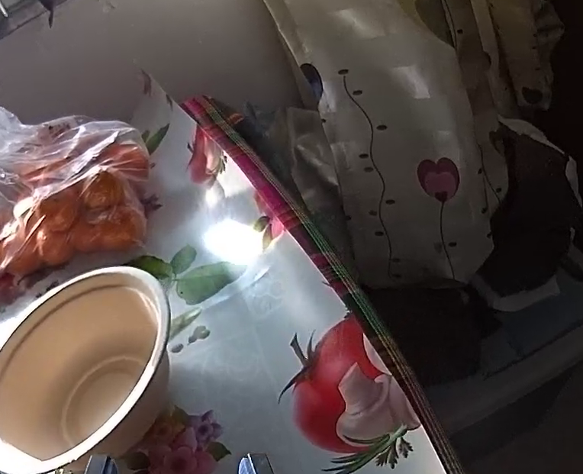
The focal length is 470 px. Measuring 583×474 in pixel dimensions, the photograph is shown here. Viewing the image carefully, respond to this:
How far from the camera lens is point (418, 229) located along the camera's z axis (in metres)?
0.463

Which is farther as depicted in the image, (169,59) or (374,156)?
(169,59)

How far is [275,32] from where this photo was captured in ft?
2.149

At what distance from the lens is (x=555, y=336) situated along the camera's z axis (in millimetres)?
571

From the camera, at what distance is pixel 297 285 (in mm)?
269

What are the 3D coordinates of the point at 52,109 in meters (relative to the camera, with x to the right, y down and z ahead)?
(-0.326, -0.200, 0.598)

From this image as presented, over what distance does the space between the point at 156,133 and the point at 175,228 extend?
19.0 cm

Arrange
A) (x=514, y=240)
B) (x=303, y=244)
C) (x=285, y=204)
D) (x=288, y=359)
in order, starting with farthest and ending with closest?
(x=514, y=240)
(x=285, y=204)
(x=303, y=244)
(x=288, y=359)

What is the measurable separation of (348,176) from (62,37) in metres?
0.431

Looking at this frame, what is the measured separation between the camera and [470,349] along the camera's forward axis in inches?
22.74

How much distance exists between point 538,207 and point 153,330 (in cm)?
53.8

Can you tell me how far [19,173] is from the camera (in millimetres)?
381

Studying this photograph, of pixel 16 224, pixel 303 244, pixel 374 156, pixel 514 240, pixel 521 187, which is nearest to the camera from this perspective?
pixel 303 244

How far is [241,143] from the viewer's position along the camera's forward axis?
1.476ft

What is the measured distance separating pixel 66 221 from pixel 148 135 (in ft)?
0.659

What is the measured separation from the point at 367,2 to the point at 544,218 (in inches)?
14.83

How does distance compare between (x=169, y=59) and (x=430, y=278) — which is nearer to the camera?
(x=430, y=278)

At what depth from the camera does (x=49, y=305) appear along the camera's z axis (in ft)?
0.849

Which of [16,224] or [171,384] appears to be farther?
[16,224]

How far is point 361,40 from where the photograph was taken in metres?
0.402

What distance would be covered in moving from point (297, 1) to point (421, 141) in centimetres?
17.0

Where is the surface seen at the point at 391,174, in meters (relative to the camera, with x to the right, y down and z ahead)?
(0.099, -0.063, 0.453)

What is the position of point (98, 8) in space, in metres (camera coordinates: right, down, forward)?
(-0.239, -0.334, 0.563)
